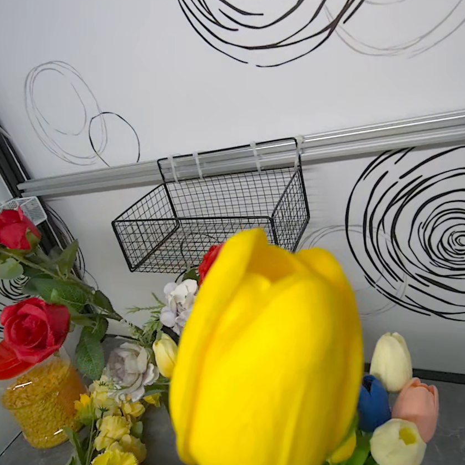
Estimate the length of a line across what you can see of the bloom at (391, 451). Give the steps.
True size ≈ 3.7 cm
Opposite edges: (376, 461), (419, 435)
Apparent size = √((419 - 376)² + (461 - 435)²) = 50 px
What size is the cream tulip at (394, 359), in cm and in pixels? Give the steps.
True size ≈ 3.4 cm
Opposite edges: (377, 377), (407, 347)
Apparent size = √((407 - 377)² + (377 - 347)²) = 42 px
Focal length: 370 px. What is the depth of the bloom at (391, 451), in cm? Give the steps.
Distance = focal length × true size / apparent size = 370 × 3.7 / 50 = 27.4 cm
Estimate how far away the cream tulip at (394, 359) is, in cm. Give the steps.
Distance = focal length × true size / apparent size = 370 × 3.4 / 42 = 30.0 cm
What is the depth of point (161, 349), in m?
0.42
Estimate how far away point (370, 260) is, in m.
0.65
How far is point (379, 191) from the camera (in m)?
0.58
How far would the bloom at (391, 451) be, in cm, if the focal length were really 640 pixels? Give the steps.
Distance = focal length × true size / apparent size = 640 × 3.7 / 50 = 47.4 cm
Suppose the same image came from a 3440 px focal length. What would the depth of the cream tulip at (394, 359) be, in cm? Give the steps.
Distance = focal length × true size / apparent size = 3440 × 3.4 / 42 = 278.5 cm
